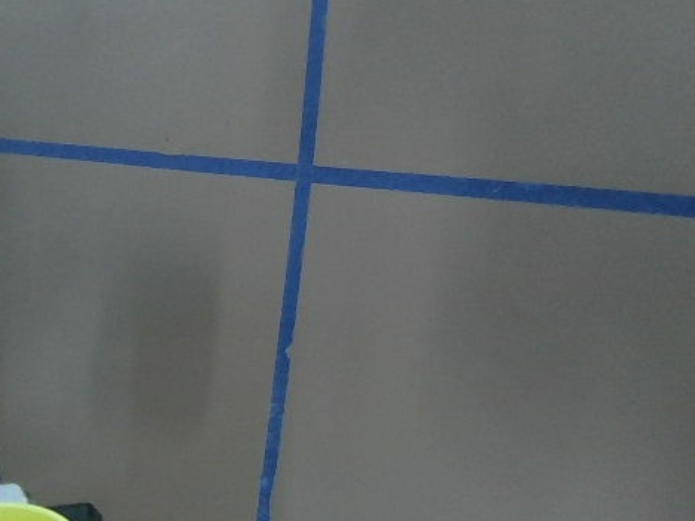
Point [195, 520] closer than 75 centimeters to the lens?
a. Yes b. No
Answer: a.
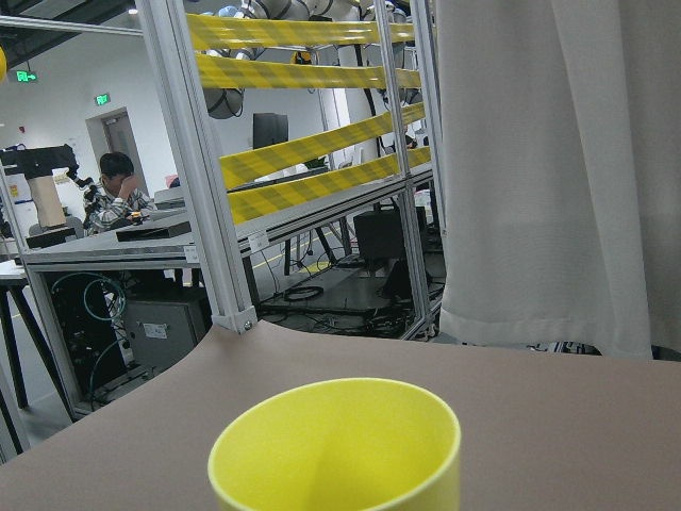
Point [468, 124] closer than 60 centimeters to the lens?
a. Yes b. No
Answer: b.
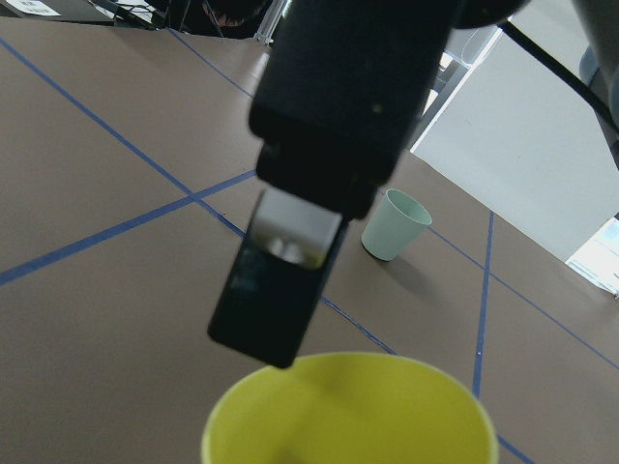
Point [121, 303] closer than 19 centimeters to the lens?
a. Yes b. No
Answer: b.
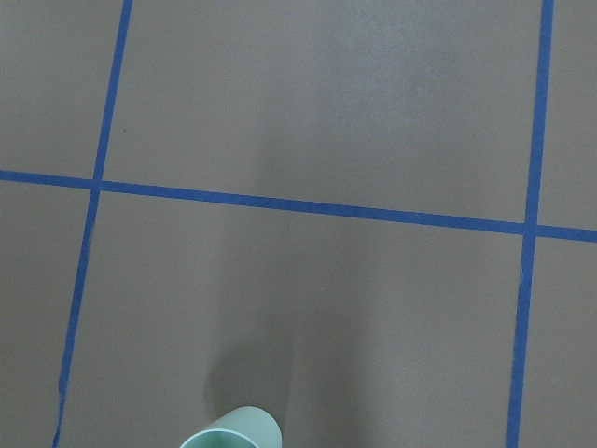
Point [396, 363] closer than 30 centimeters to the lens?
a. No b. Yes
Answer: a.
